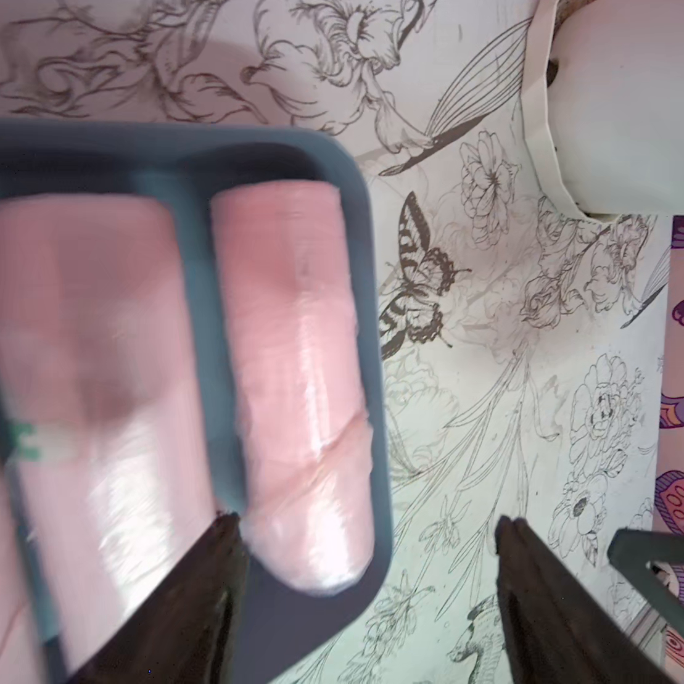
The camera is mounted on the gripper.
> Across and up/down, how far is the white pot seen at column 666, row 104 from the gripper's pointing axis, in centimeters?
14.3 cm right, 7.9 cm up.
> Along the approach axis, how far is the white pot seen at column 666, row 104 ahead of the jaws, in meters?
0.161 m forward.
